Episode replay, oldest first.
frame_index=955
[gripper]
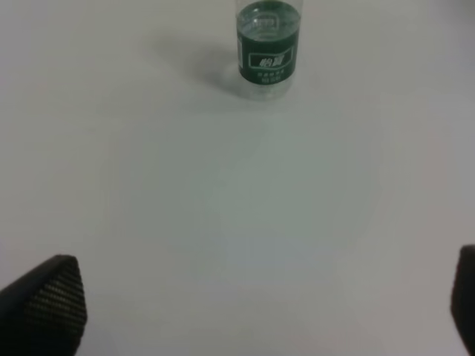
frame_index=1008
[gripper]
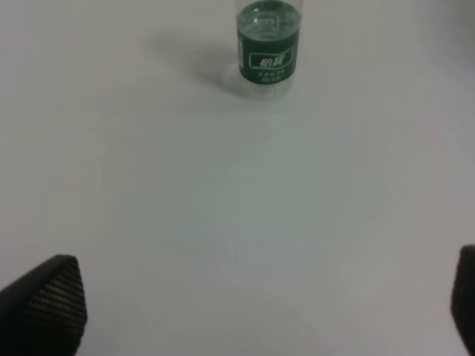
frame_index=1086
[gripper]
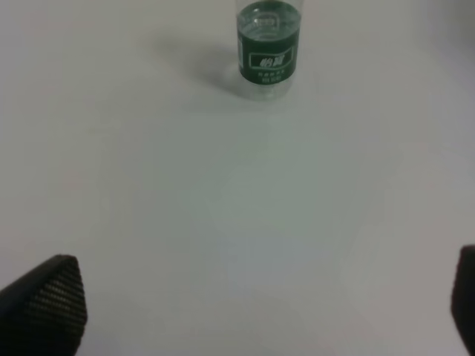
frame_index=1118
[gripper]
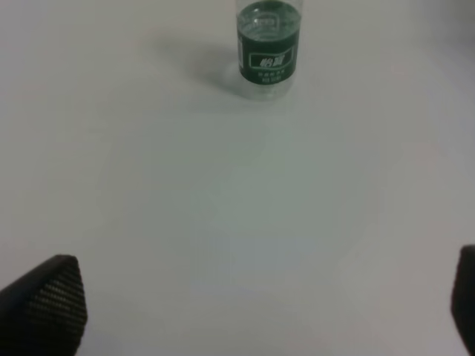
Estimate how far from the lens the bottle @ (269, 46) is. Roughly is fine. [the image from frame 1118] 41 cm
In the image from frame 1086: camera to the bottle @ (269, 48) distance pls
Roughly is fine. 41 cm
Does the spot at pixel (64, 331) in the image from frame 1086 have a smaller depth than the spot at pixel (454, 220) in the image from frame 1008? Yes
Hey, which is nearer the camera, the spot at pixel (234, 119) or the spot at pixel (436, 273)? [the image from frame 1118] The spot at pixel (436, 273)
